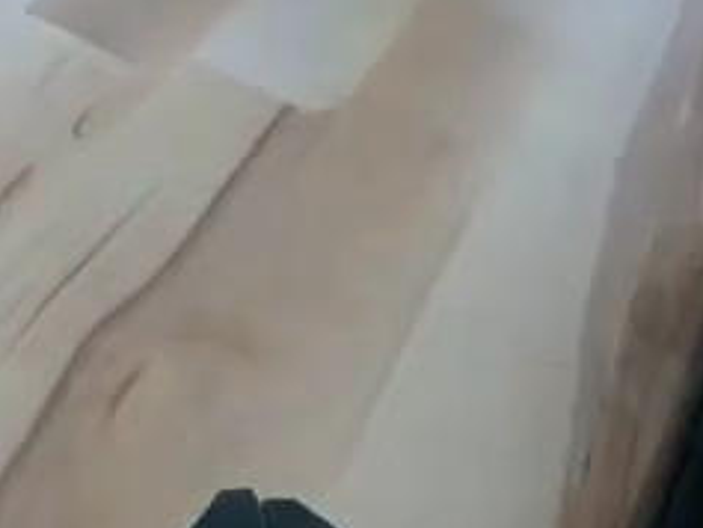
i need the depth for point <434, 431>
(in mm) A rough figure will do.
202

In terms of distance to the camera, which is greater: point <298, 152> or point <363, 19>?
point <363, 19>

Please verify whether the lens is less than 150 mm from point <550, 387>. Reply YES or NO.
NO

From the camera, how far is point <565, 339> in mm? A rough figure will do.
234

How much distance separates the camera from point <179, 212> in mm? A rough figure will do.
220

Where along the depth axis is point <496, 508>, counting from the camera in mm? A rough figure will do.
194

